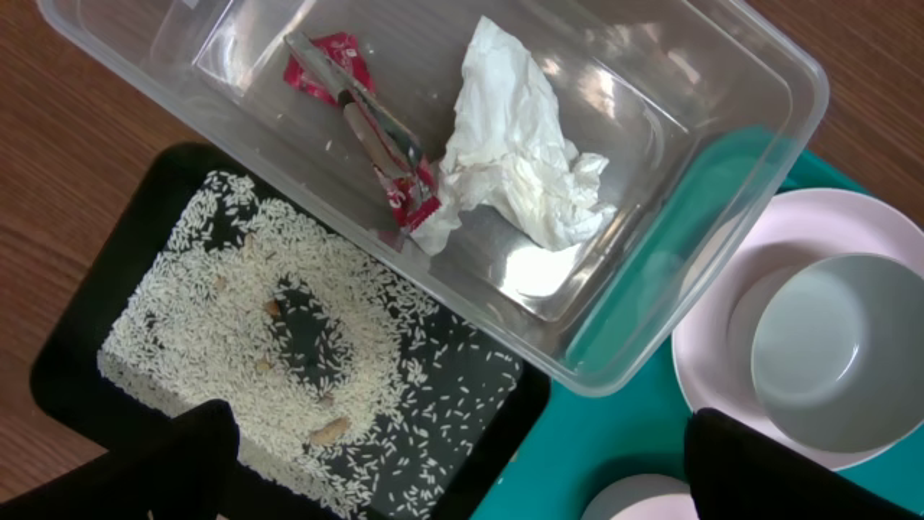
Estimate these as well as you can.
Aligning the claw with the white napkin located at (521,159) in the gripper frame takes 33 millimeters right and 7 millimeters up.
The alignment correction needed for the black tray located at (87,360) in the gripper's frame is 253 millimeters left and 125 millimeters down.
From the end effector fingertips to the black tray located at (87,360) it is 334 millimeters.
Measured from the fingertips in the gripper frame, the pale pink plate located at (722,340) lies 172 millimeters right, 111 millimeters down and 185 millimeters forward.
